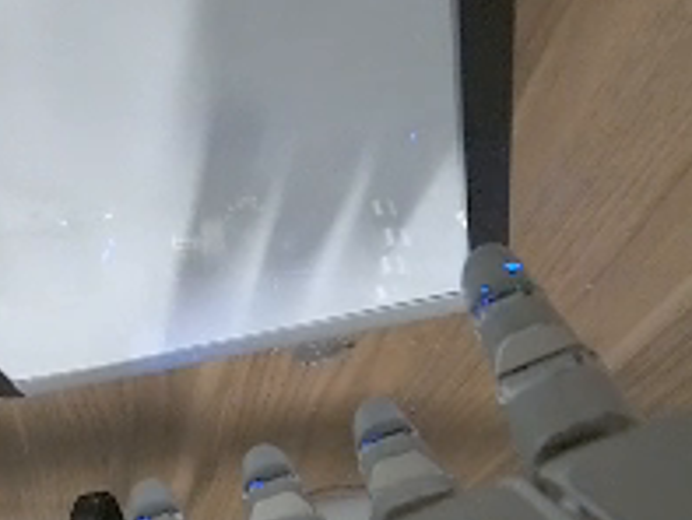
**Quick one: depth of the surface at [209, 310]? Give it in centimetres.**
28.8 centimetres

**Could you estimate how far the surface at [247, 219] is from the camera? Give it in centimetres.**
25.1 centimetres

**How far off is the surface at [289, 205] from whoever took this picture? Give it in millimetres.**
249 millimetres

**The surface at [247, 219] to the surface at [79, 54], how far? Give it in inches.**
3.1 inches

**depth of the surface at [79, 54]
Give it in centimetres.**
19.0 centimetres

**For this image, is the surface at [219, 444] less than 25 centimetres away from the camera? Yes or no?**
No

